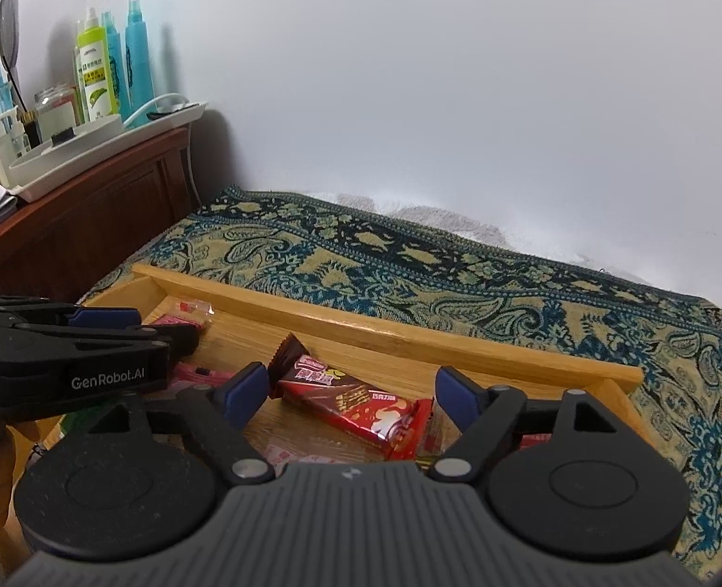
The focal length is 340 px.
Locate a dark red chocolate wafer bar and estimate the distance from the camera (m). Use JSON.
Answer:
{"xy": [351, 402], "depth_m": 0.158}

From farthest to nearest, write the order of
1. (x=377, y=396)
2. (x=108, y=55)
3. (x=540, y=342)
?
(x=108, y=55), (x=540, y=342), (x=377, y=396)

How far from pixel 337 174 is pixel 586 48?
33.1 cm

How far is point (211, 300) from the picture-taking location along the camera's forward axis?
22.8 centimetres

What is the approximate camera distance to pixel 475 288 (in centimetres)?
26.6

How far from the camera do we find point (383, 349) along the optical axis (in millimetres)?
198

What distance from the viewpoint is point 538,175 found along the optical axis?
12.72 inches

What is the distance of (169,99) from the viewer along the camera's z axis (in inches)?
15.94

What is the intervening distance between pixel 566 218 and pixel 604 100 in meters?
0.143

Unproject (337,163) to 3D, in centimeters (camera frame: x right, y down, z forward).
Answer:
(-2.9, -16.1, 40.9)

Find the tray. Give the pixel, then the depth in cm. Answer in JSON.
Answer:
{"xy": [403, 334], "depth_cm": 19.1}

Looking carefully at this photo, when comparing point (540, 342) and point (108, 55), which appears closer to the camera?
point (540, 342)

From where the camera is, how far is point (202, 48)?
1.198ft

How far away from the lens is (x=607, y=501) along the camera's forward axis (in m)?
0.040

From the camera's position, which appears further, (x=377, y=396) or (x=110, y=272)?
(x=110, y=272)

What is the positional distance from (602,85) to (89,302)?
486 mm

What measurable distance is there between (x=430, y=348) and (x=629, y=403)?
119 mm

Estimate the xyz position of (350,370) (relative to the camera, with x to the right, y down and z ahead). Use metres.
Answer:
(-0.005, 0.043, 0.191)

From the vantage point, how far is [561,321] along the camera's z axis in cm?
23.5
